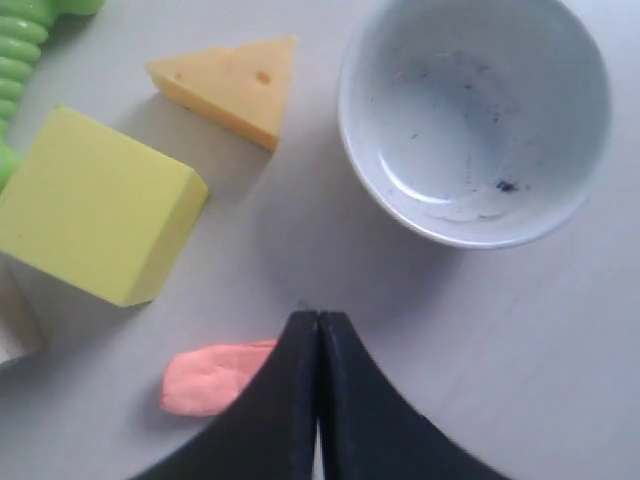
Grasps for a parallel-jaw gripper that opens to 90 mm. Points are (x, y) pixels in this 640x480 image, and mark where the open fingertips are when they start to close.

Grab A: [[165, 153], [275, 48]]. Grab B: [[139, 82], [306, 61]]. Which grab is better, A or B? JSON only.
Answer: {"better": "B", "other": "blocked"}

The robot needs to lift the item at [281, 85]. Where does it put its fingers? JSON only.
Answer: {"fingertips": [[141, 82], [300, 109]]}

